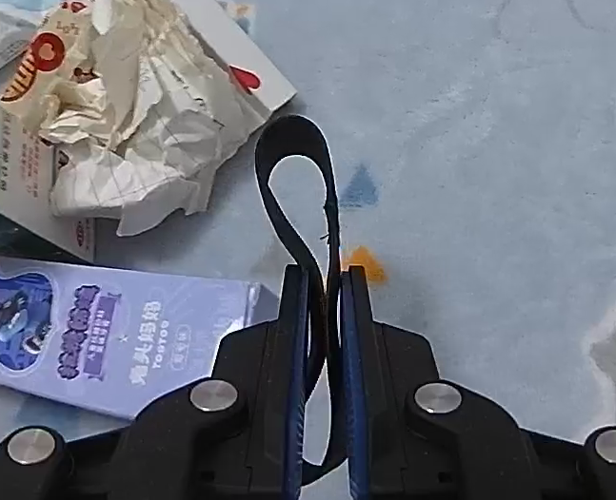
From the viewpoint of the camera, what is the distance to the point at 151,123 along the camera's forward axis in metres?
0.187

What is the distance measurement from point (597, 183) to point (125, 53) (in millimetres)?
167

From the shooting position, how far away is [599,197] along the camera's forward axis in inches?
6.95

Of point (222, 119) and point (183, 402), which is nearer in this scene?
point (183, 402)

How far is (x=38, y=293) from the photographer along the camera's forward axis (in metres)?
0.174

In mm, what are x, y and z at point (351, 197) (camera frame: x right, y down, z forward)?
(15, -18, 199)

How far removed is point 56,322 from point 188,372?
0.160 feet

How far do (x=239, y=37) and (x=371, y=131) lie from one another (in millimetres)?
61

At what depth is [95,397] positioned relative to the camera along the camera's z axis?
0.156 metres

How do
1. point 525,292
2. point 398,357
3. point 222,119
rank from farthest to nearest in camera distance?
point 222,119 > point 525,292 > point 398,357

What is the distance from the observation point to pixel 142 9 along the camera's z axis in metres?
0.183

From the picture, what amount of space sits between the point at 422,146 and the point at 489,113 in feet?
0.092

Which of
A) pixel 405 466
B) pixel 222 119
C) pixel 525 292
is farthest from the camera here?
pixel 222 119

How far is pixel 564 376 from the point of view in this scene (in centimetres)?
15.9

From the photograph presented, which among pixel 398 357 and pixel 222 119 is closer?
pixel 398 357

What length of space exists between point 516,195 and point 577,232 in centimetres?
2.4

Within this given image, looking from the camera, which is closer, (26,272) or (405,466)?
(405,466)

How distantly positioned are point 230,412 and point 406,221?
0.414 feet

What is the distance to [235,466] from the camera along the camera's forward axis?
7.2 centimetres

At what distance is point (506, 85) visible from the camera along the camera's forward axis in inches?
7.94

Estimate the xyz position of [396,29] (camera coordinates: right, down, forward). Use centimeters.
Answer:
(3.6, -8.9, 22.4)

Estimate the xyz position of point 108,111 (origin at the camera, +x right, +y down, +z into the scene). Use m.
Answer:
(-0.069, -0.046, 0.189)

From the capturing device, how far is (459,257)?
0.597ft
